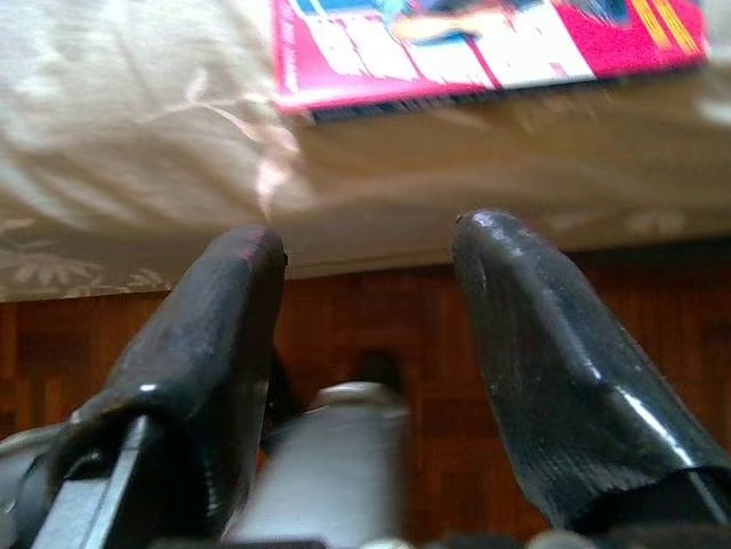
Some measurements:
Looking through the camera, the point at (699, 182) is about 26.4 cm away.
In the depth comparison of the point at (362, 103) and the point at (364, 233), the closer one is the point at (362, 103).
The depth gap between the point at (522, 312) and the farther point at (326, 233) is 24.2 cm.
Looking through the camera, the point at (547, 104) is about 23.4 cm away.
By my estimate, the point at (623, 119) is 23.3 cm from the camera.
distance from the point at (623, 119) to the point at (364, 233) is roughly 16.3 cm
